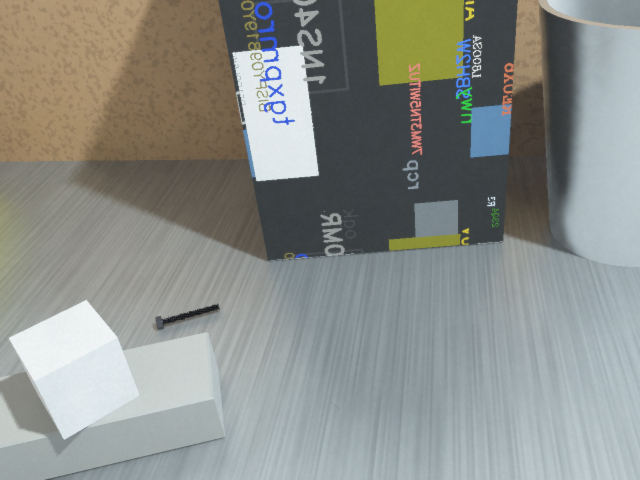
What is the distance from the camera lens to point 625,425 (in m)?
0.19

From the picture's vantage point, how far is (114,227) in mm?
320

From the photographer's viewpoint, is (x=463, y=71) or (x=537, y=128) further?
(x=537, y=128)

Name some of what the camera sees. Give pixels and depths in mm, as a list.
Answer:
- bolt (186, 315): 251 mm

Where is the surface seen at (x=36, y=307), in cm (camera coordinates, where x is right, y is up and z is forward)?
(-12.0, -2.9, 27.1)

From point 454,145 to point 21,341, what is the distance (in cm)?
16.6

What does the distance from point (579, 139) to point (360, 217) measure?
89 millimetres

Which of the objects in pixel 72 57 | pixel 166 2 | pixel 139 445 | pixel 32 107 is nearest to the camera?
pixel 139 445

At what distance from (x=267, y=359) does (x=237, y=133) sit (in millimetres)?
168

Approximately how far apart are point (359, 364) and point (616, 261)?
11.2cm

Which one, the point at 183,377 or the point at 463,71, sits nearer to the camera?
the point at 183,377

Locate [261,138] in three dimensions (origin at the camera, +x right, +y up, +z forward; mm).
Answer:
(-23, 39, 247)

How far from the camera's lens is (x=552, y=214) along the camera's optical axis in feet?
0.88

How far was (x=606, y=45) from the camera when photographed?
202mm

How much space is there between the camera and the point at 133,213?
12.98 inches

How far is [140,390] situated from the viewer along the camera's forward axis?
0.648ft

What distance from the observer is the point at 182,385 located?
0.20 meters

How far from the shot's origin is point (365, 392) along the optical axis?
21.2 centimetres
